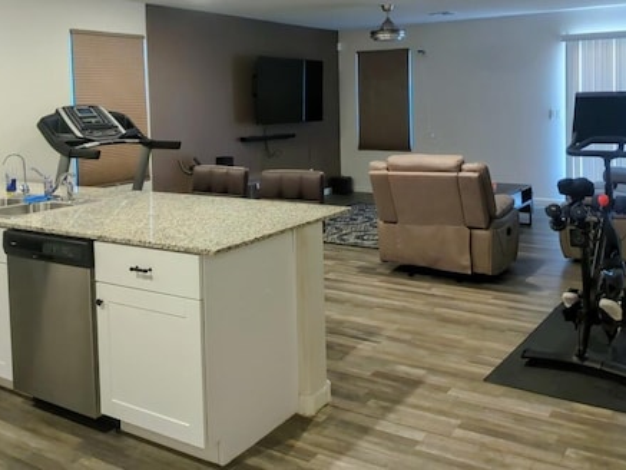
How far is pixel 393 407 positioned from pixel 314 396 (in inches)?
14.2

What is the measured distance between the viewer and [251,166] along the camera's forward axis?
343 inches

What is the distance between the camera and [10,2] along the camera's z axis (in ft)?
18.9

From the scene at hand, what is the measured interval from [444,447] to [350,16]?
665 centimetres

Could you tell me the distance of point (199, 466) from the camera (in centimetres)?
274

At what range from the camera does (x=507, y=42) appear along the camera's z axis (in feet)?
29.3

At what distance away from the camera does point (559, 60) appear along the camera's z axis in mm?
8625

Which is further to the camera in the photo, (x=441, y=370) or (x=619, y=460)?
(x=441, y=370)

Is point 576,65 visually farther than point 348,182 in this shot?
No

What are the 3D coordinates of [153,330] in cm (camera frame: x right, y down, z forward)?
(-60, 36, 273)

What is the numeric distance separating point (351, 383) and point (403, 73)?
699 centimetres

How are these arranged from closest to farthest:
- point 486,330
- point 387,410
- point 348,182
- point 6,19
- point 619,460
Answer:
point 619,460
point 387,410
point 486,330
point 6,19
point 348,182

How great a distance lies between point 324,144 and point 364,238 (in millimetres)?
3422

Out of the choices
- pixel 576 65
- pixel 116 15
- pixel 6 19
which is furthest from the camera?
pixel 576 65

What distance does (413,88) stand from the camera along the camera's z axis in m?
9.77

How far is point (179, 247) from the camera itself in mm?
2585

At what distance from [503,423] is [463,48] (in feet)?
23.4

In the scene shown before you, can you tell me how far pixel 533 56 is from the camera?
8772 mm

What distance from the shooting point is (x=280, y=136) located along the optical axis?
9.04 metres

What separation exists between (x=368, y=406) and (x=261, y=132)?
19.6 ft

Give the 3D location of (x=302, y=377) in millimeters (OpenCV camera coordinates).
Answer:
(-43, 617, 3143)

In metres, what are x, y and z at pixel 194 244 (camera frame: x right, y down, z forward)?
(-0.42, 0.03, 2.59)

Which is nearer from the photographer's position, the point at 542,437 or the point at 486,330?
the point at 542,437
